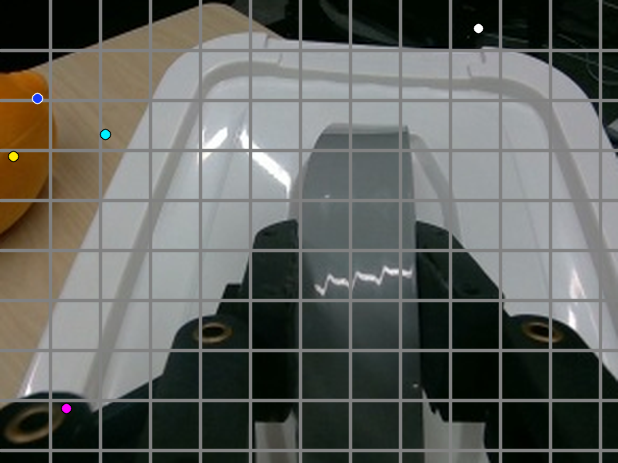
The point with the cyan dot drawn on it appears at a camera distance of 41.8 cm.
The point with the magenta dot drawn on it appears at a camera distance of 6.0 cm.
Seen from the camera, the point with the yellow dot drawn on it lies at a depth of 30.4 cm.
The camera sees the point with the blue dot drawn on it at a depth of 33.4 cm.
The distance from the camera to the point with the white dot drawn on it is 178.5 cm.
